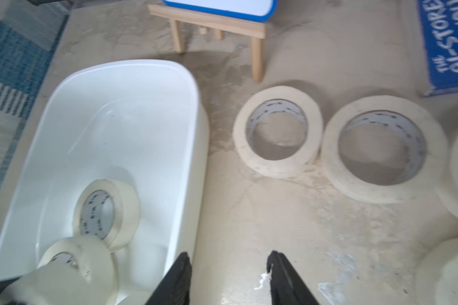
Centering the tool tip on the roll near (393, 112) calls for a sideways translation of 7 inches right.
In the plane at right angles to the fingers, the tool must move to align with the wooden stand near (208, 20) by 1 inch left and 5 inches up.
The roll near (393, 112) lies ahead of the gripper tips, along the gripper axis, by 6 inches.
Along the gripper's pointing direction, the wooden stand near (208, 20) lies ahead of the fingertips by 10 inches.
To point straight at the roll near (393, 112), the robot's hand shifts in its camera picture up.
